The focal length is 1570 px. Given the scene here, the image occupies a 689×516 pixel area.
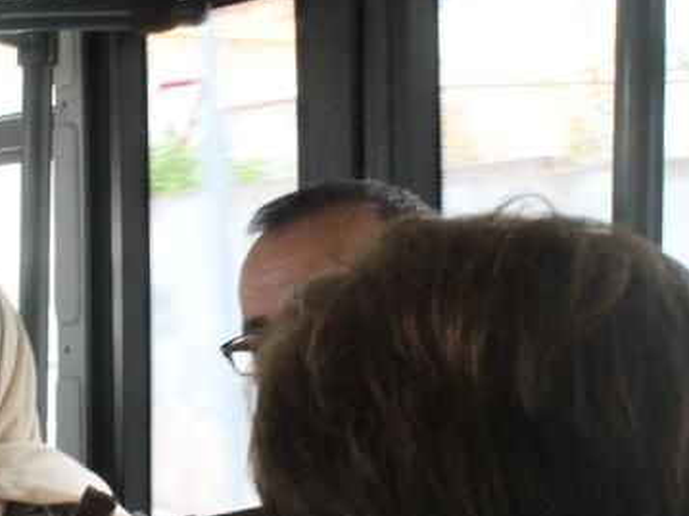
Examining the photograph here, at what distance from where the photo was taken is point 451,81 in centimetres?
248

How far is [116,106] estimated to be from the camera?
9.92 ft

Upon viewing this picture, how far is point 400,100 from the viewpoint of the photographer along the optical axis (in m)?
2.45

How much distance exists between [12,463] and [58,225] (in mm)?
812

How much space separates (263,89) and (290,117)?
96 millimetres

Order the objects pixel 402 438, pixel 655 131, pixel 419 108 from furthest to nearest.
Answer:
pixel 419 108 > pixel 655 131 > pixel 402 438

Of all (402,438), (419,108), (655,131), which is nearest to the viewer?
(402,438)

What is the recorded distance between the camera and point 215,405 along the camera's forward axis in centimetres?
292

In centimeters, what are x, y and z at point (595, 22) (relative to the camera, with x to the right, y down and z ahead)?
(35, -33, 232)

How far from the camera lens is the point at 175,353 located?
2.99m

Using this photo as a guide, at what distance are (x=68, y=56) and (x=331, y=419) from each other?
7.61 feet

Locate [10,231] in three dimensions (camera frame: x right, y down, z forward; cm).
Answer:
(-76, -6, 353)

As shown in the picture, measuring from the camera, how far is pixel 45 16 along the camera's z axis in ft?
8.54

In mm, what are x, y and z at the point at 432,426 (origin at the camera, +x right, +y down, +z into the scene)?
(43, 83, 779)

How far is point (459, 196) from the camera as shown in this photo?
247cm

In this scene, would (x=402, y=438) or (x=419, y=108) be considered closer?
(x=402, y=438)

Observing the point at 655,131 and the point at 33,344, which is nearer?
the point at 655,131

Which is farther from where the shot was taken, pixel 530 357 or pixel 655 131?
pixel 655 131

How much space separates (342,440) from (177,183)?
7.28 ft

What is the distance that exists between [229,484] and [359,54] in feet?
2.83

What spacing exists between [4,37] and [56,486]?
876 mm

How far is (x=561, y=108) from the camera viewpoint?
2359mm

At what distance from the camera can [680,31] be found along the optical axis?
213cm
